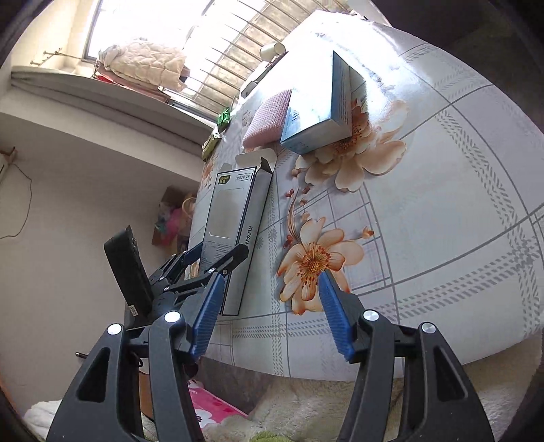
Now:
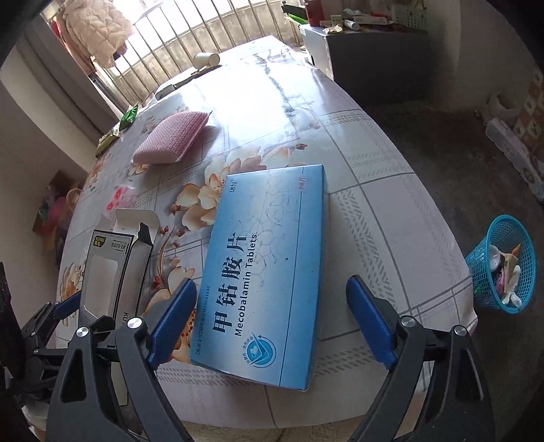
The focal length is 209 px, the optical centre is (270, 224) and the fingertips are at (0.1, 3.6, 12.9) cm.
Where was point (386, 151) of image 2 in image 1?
[462, 71]
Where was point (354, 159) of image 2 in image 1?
[439, 84]
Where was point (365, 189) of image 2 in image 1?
[457, 106]
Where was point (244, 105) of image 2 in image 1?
[325, 73]
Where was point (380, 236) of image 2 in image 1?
[484, 145]
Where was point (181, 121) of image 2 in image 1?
[277, 100]
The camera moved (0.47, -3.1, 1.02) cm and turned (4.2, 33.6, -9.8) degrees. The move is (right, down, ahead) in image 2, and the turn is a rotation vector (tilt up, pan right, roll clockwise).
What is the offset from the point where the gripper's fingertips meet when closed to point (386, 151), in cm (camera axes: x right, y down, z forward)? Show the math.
Match in image 1: (462, 71)
Lens distortion: too large to triangulate
Depth ≈ 15.5 cm
Right of the camera ≈ 10.1 cm
Down from the camera ≈ -6.4 cm
Offset = (right, down, depth) - fingertips = (10.1, -6.4, 15.5) - (0.1, 3.6, 12.9) = (10.0, -10.0, 2.6) cm
Would closing now pinch that exact spot? no
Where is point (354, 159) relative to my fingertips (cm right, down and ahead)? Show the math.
Match in image 1: (439, 84)
Lens distortion: too large to triangulate
Depth ≈ 15.8 cm
Right of the camera ≈ 7.0 cm
Down from the camera ≈ -5.4 cm
Offset = (right, down, depth) - fingertips = (7.0, -5.4, 15.8) - (0.1, 3.6, 12.9) = (6.9, -9.0, 2.9) cm
Would closing now pinch that exact spot? no
